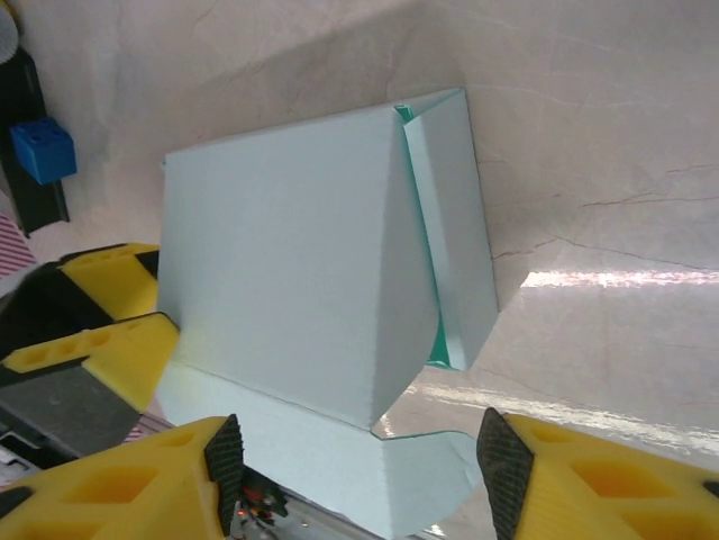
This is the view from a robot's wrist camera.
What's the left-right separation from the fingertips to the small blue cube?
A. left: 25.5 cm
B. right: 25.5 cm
A. left: 25.5 cm
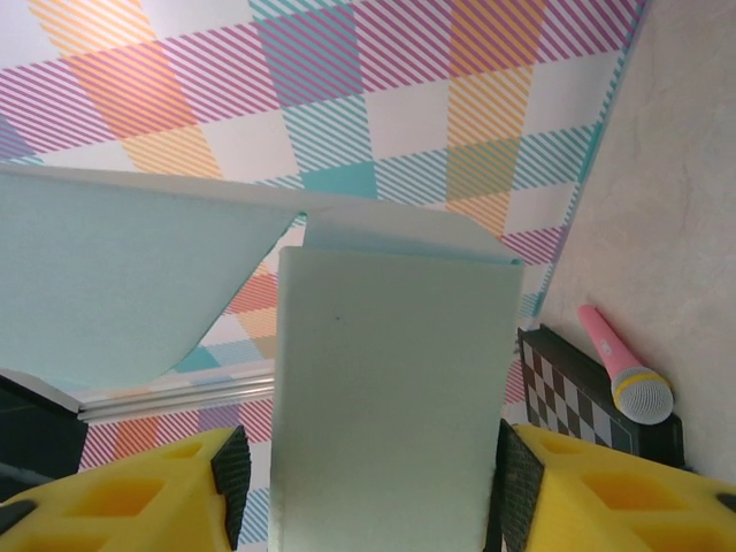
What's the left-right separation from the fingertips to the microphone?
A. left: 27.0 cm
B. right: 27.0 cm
B. right: 27.0 cm
